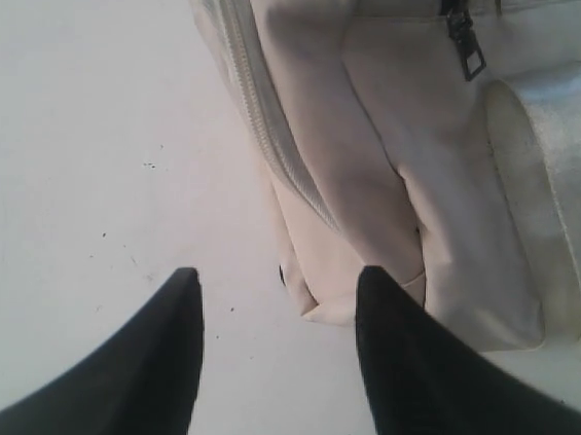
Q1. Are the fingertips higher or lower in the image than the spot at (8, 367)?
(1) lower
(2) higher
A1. 2

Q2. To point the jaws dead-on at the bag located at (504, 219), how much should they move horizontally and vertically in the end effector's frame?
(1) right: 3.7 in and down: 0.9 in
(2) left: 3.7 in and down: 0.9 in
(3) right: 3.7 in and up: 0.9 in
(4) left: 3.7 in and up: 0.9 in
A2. 1

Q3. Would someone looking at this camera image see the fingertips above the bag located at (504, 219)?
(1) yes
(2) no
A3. 2

